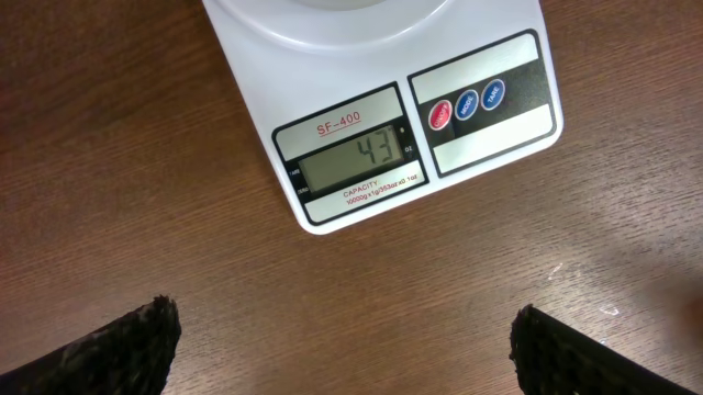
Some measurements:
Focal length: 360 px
**Question:** Exercise: find the lateral displacement from the fingertips to the scale seen at x=483, y=148.
**Answer:** 7.1 centimetres to the right.

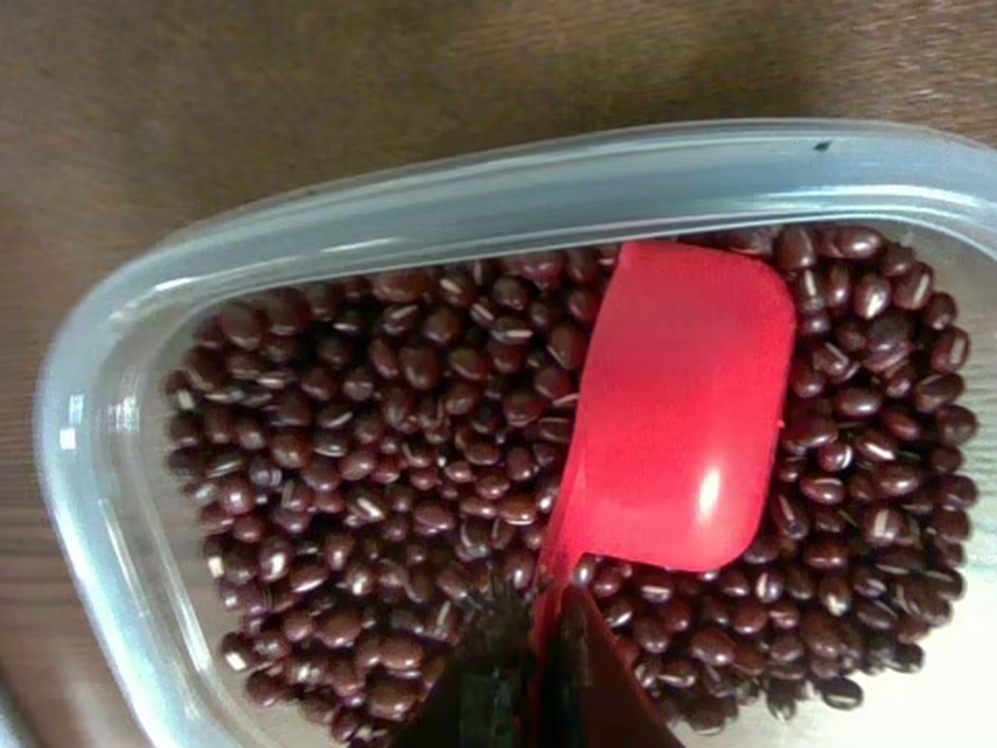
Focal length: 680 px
**Question:** Exercise: find the lateral displacement from the fingertips to the red scoop seen at x=669, y=406.
**Answer:** 1.8 centimetres to the right.

